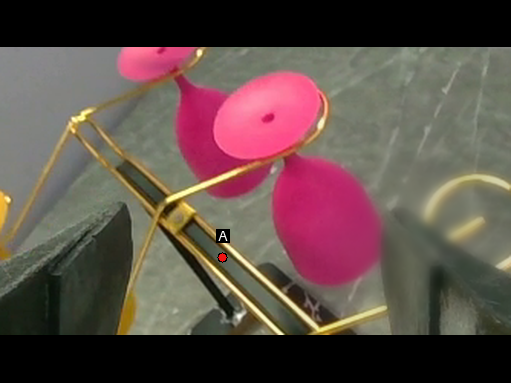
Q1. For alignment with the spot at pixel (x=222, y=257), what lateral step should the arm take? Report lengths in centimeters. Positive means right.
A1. -3.1

